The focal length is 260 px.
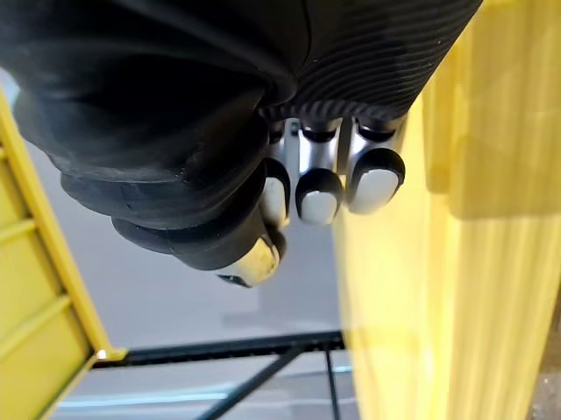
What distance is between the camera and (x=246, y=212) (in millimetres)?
82

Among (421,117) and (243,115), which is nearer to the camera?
(243,115)

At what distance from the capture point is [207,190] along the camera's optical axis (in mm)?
64

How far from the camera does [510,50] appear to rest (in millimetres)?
71

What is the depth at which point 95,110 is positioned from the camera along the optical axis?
0.05 metres

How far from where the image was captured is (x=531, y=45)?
0.07m

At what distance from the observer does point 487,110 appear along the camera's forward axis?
79mm

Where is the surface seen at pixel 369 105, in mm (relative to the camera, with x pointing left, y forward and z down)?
(-32, 89, -39)

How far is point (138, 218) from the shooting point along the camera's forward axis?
0.07 meters

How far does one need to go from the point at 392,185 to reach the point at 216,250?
0.255ft

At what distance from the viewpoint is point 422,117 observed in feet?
0.30

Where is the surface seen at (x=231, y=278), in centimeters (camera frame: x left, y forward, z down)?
(1.9, 11.8, 2.6)

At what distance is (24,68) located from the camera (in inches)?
1.70

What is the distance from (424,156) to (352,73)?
41 mm

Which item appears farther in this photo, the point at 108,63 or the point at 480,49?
the point at 480,49

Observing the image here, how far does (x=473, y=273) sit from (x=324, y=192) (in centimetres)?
6.3

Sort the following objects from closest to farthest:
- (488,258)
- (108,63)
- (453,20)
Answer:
(108,63) < (453,20) < (488,258)

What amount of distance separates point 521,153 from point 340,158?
71mm

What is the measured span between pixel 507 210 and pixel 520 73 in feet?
0.14

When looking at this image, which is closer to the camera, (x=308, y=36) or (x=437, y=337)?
(x=308, y=36)

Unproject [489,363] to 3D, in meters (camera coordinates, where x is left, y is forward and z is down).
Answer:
(-0.091, 0.112, 0.061)

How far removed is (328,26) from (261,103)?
2.4cm

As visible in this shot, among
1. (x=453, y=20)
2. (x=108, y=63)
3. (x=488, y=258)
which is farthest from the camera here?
(x=488, y=258)
